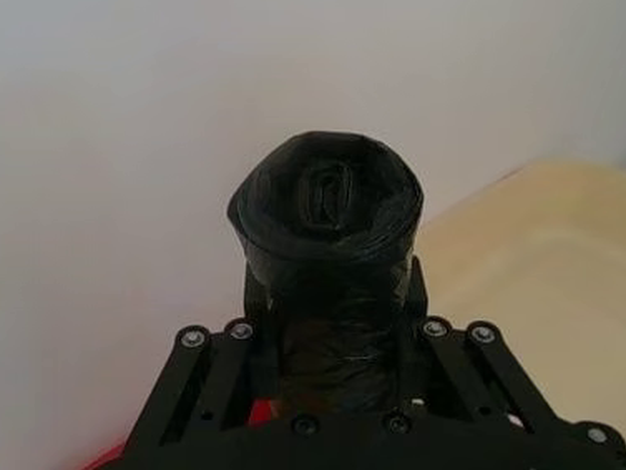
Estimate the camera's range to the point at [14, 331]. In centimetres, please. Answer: Approximately 34.0 centimetres.
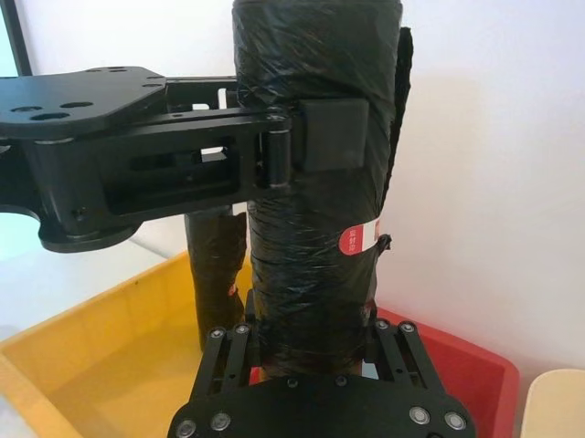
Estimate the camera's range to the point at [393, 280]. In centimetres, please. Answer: Approximately 37.5 centimetres.
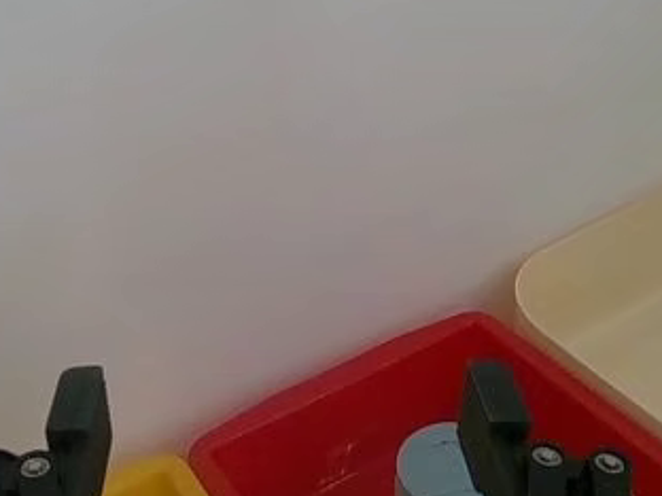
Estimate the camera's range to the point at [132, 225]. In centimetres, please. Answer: Approximately 34.8 centimetres.
